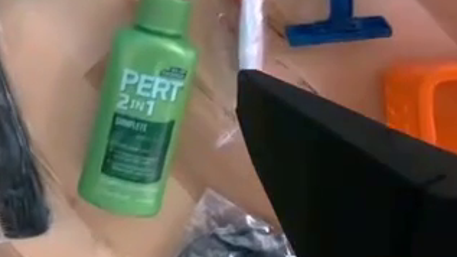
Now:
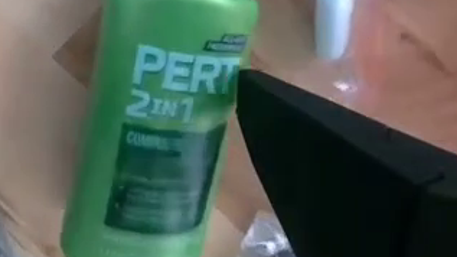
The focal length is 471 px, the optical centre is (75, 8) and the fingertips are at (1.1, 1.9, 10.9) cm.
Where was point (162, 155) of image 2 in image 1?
[135, 132]
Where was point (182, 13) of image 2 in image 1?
[153, 55]
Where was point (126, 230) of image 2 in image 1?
[113, 176]
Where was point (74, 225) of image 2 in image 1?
[86, 174]
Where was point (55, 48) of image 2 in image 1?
[86, 70]
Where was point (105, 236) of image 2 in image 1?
[102, 179]
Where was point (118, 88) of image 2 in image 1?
[113, 92]
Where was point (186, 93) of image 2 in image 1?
[149, 98]
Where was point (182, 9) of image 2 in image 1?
[154, 52]
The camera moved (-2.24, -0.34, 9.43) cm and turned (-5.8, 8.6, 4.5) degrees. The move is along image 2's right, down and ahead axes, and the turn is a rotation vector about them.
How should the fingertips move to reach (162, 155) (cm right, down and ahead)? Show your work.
In image 1: (135, 132)
Lens distortion: small
Without the rotation = (135, 132) rotated by (5.8, -8.6, -4.5) degrees = (71, 79)
Parallax in x = 71 - 162 = -91 px
Pixels from centre = 71 - 75 = -4 px
Depth = (focal length * move right - pixels from centre * move ahead) / parallax = (471 * (-2.24) - (-4) * 9.43) / (-91) = (-1055.04 - (-37.72)) / (-91) = -1017.32 / (-91) = 11.2 cm
Right of the camera = (x - centre x) * depth / focal length = (162 - 75) * 11.2 / 471 = 2.1 cm
Down from the camera = (y - centre y) * depth / focal length = (155 - 8) * 11.2 / 471 = 3.5 cm
Offset = (right, down, depth) - fingertips = (2.1, 3.5, 11.2) - (1.1, 1.9, 10.9) = (1.0, 1.6, 0.3) cm
If I closed now, would that point be between the fingertips? maybe
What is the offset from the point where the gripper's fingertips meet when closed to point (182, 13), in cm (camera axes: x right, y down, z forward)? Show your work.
In image 1: (153, 55)
Lens distortion: small
Without the rotation = (153, 55) rotated by (5.8, -8.6, -4.5) degrees = (83, 3)
Parallax in x = 83 - 182 = -99 px
Pixels from centre = 83 - 75 = 8 px
Depth = (focal length * move right - pixels from centre * move ahead) / parallax = (471 * (-2.24) - 8 * 9.43) / (-99) = (-1055.04 - 75.44) / (-99) = -1130.48 / (-99) = 11.4 cm
Right of the camera = (x - centre x) * depth / focal length = (182 - 75) * 11.4 / 471 = 2.6 cm
Down from the camera = (y - centre y) * depth / focal length = (13 - 8) * 11.4 / 471 = 0.1 cm
Offset = (right, down, depth) - fingertips = (2.6, 0.1, 11.4) - (1.1, 1.9, 10.9) = (1.5, -1.8, 0.5) cm
If I closed now, would that point be between the fingertips? maybe
